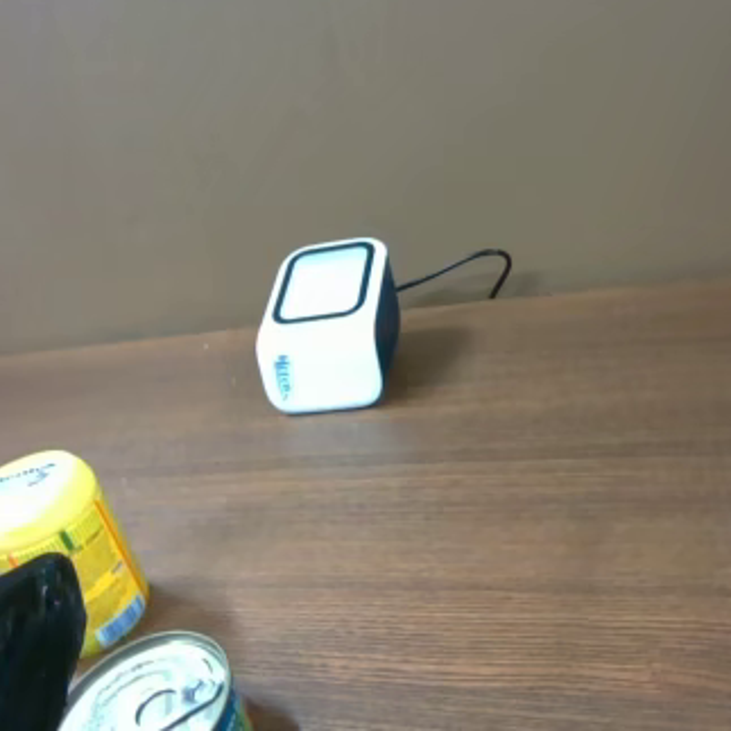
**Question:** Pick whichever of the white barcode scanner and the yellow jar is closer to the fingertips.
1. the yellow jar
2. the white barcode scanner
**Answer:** 1

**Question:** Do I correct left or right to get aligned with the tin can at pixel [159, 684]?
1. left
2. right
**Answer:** 1

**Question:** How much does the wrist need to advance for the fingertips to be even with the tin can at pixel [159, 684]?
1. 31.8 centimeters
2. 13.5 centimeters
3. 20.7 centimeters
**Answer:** 2

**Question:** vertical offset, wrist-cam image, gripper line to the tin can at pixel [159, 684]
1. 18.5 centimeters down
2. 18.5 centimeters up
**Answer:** 1

